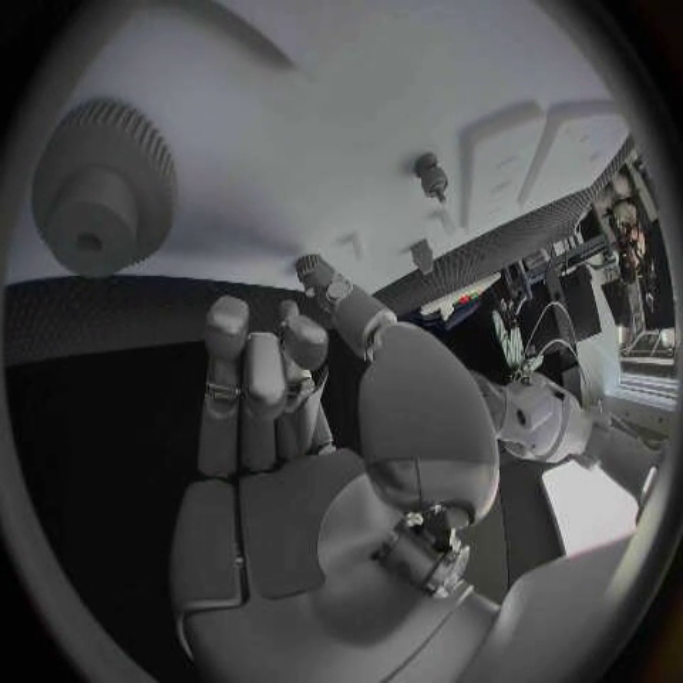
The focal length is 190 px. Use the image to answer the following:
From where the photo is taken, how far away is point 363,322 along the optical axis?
91 mm

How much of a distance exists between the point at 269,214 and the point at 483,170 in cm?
12.6

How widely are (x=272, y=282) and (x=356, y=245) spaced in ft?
0.242

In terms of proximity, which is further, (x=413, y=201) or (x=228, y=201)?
(x=413, y=201)

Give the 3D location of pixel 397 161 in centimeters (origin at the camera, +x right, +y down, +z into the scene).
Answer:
(3.0, -7.1, 7.6)

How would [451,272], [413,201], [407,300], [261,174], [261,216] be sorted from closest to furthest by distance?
[261,174] → [261,216] → [413,201] → [451,272] → [407,300]

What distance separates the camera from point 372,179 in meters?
0.085

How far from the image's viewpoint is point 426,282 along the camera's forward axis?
0.337 meters

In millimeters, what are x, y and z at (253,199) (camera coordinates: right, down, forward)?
(-38, -52, 75)

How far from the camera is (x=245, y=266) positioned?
0.120m

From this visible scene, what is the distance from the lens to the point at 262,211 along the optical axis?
8.3 centimetres

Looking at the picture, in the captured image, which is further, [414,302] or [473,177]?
[414,302]

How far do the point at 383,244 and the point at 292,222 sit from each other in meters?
0.086

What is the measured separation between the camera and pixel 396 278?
0.251m

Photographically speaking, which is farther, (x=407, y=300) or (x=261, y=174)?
(x=407, y=300)

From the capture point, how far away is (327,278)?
0.375 ft

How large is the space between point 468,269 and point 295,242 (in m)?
0.378

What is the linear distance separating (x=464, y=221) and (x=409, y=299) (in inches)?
11.73

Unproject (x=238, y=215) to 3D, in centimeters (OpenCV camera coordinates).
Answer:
(-4.8, -4.9, 7.9)

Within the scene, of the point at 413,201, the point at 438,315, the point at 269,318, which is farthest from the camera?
the point at 438,315

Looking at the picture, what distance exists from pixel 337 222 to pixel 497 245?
30.2cm

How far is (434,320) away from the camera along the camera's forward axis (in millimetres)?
1710

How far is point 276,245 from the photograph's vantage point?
0.113 meters
